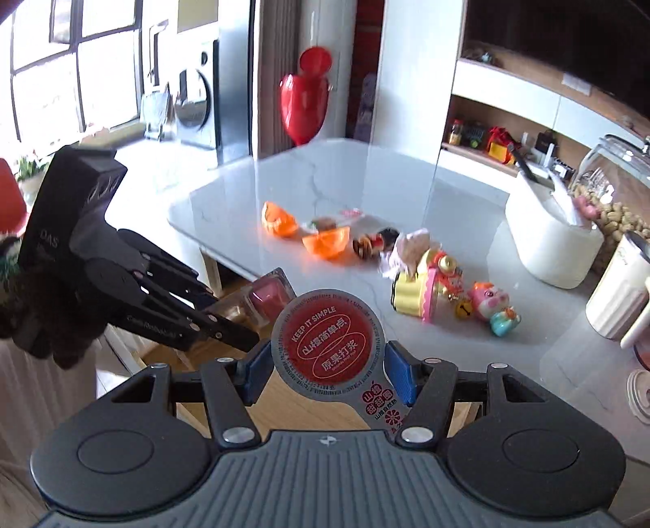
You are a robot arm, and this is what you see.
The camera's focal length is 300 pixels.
Of the white tub located at (x=553, y=244) and the table located at (x=325, y=179), which is a longer way from the camera? Reply in plain English. -> The table, it's more distant.
Does the surface at (x=427, y=339) lie beyond 80 cm of the camera? -> No.
What's the front-to-back distance from the round cup located at (x=327, y=347) to the surface at (x=203, y=228), relative to the camera? Reply in plain English. -> Close to 35.8 cm.
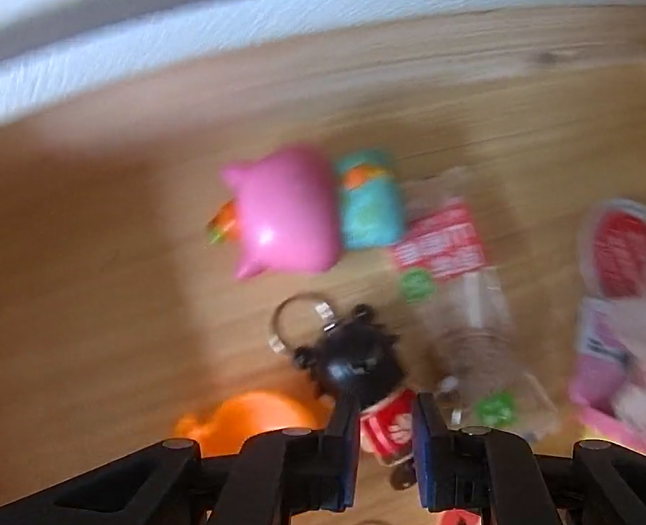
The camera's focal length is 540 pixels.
Does the blurred doll located at (x=357, y=371) lie beyond 10 cm of the camera? -> Yes.
